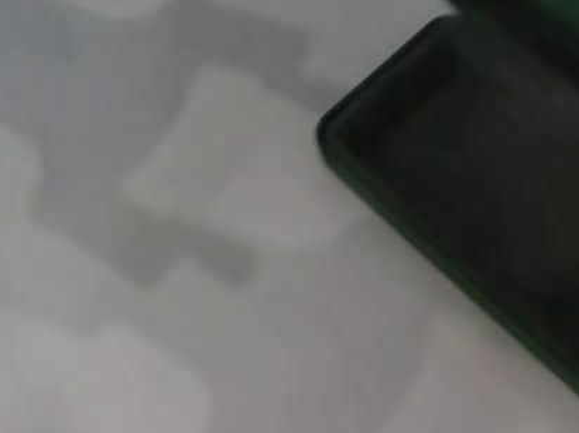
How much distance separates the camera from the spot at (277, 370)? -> Roughly 26.0 centimetres.
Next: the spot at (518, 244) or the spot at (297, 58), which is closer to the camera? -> The spot at (518, 244).
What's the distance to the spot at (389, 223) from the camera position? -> Roughly 26.9 centimetres.
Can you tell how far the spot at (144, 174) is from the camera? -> Roughly 29.4 centimetres.
